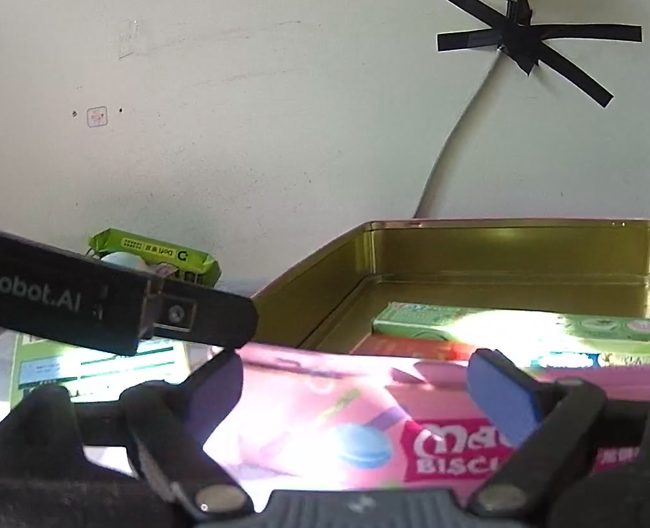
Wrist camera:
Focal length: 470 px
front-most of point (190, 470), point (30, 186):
point (190, 470)
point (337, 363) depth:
184 millimeters
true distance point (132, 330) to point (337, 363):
93 millimeters
